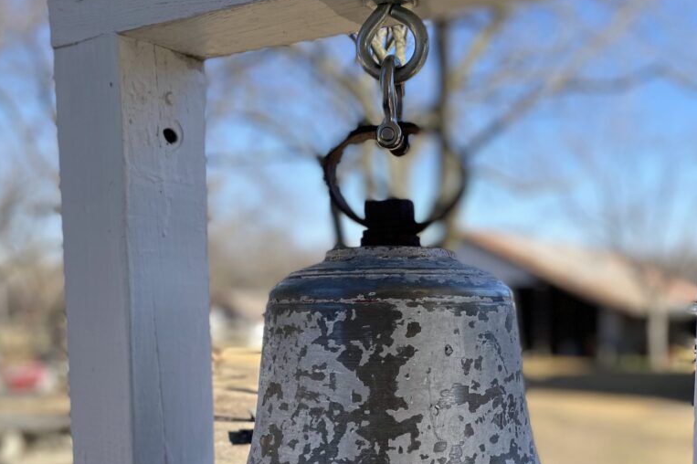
the metal hook @ (391, 110) length = 5.3 centimeters
the metal hook @ (391, 110) distance to camera = 65.6 centimeters
